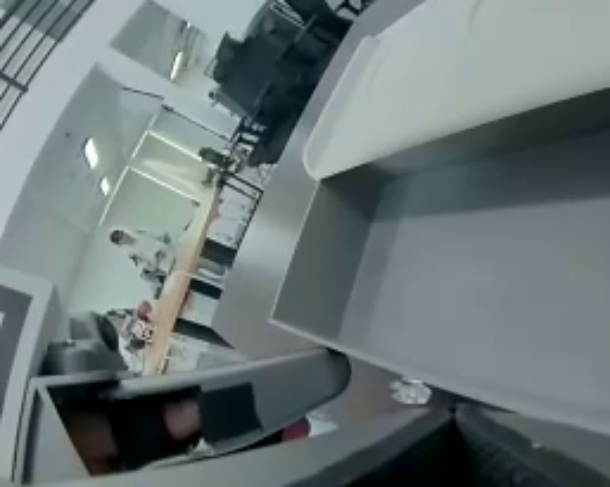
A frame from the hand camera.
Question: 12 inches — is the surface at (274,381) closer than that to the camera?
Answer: Yes

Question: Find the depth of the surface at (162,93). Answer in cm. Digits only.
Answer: 381.9

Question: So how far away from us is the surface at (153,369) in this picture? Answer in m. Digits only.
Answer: 1.613

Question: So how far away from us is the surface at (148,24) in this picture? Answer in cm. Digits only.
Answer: 446.8

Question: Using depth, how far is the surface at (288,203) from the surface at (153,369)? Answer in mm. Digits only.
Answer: 1364

